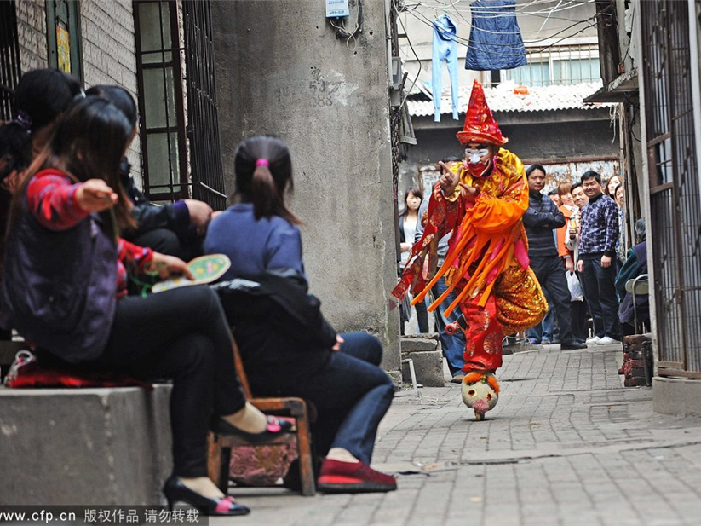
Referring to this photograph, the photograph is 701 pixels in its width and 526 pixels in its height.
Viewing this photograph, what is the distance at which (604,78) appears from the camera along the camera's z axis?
15218 millimetres

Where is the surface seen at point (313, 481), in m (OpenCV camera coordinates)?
(-0.16, 0.95, 5.38)

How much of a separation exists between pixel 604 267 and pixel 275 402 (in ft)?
37.3

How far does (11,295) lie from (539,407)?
582 centimetres

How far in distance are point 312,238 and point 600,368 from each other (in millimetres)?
3617

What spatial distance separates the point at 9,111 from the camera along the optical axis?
7077mm

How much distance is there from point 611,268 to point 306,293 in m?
11.5

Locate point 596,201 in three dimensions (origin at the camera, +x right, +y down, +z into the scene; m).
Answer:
(3.21, -0.80, 16.08)

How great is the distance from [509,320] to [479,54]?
37.5 feet

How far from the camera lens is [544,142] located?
25.4 m

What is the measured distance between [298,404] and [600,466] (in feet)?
5.33

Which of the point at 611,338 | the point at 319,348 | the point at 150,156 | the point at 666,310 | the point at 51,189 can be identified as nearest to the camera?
the point at 51,189

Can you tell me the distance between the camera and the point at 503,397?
10813mm

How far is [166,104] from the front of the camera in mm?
10524

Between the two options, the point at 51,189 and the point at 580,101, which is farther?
the point at 580,101

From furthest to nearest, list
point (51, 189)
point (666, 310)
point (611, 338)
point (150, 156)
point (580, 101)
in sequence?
1. point (580, 101)
2. point (611, 338)
3. point (150, 156)
4. point (666, 310)
5. point (51, 189)

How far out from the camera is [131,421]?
183 inches

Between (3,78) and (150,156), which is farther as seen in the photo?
(150,156)

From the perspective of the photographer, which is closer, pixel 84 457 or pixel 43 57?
pixel 84 457

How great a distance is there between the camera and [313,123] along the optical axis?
1192 cm

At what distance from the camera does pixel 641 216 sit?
15.7 meters

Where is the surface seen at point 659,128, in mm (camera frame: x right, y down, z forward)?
(2192, -954, 8739)

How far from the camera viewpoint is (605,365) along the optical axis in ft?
44.8
